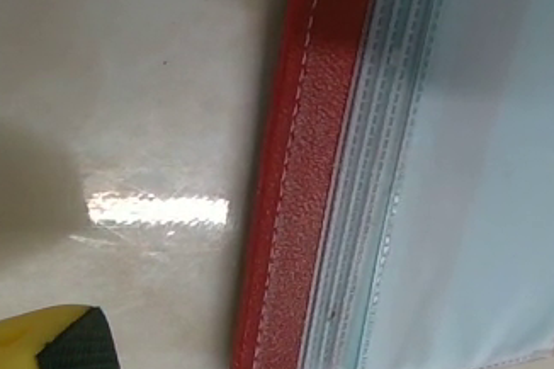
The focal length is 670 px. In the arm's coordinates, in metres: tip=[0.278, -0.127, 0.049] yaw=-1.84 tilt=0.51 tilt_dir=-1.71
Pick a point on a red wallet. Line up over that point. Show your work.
Red wallet: pixel (284, 194)
Going straight down, the gripper lands at: (295, 235)
Error right in the picture ~ -0.001 m
Error up in the picture ~ 0.009 m
Picture right, in the arm's axes = (cos(yaw), sin(yaw)) = (cos(-1.84), sin(-1.84)) = (-0.266, -0.964)
Picture up, in the arm's axes = (-sin(yaw), cos(yaw)) = (0.964, -0.266)
Move = error right * picture right + error up * picture up = -0.001 * (-0.266, -0.964) + 0.009 * (0.964, -0.266) = (0.009, -0.001) m
New position = tip + move = (0.278, -0.127) + (0.009, -0.001) = (0.287, -0.128) m
Length of the move = sqrt(0.009**2 + (-0.001)**2) = 0.009 m
Lined up already (within 0.02 m)? 0.009 < 0.02, so yes
